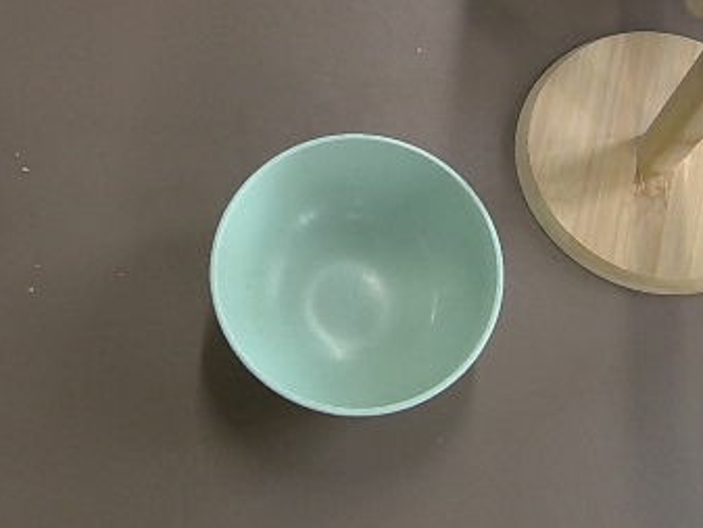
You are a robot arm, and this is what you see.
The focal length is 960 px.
> What is the true 3D distance from the green bowl at pixel <355, 266> to the wooden stand at pixel <656, 151>? Answer in cm.
16.3 cm
> Can I get the width of the green bowl at pixel <355, 266>? Answer in cm.
13.2 cm
